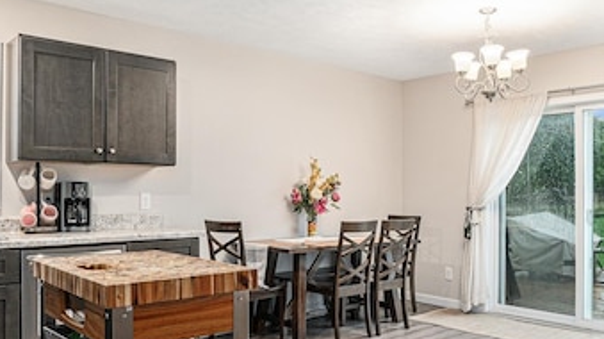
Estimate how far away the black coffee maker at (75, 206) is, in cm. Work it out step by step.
Endpoints: (73, 181), (73, 230)
Physical span ≈ 35.0 cm
Span in pixels = 230 − 181 = 49 px
Focal length ≈ 560 px
Distance from the camera = focal length × physical span ÷ span in pixels = 560 × 35.0 ÷ 49 = 400.0 cm
